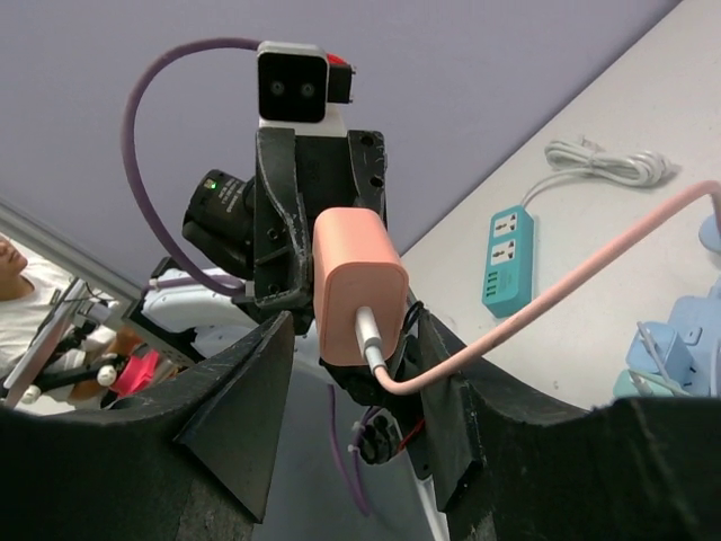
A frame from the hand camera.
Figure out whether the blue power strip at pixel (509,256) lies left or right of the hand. Right
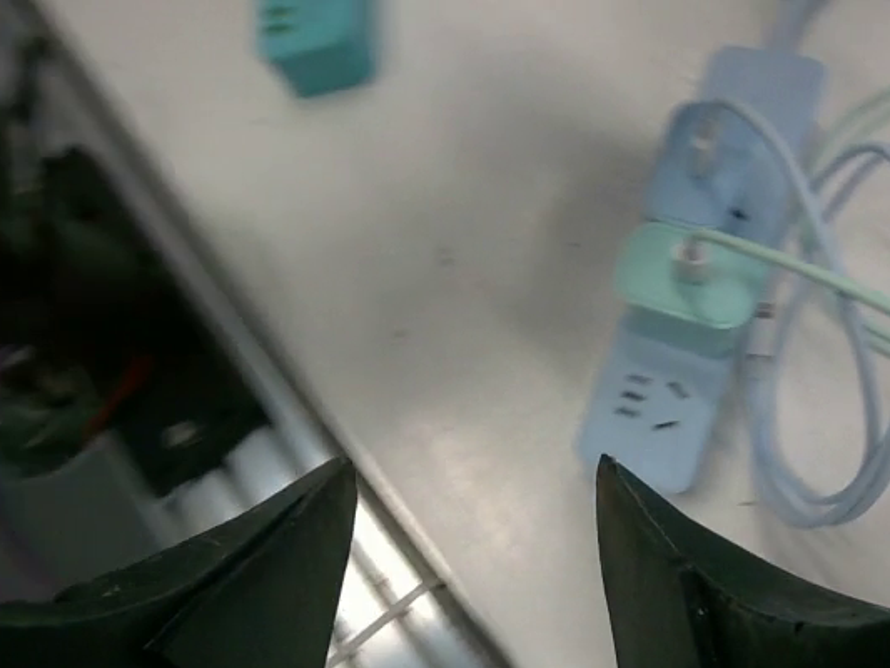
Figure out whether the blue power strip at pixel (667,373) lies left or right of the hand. Right
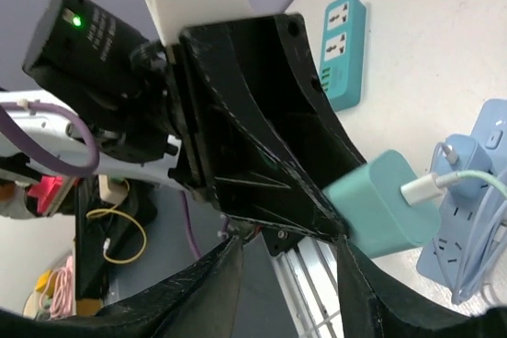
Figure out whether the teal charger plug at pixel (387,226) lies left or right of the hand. Right
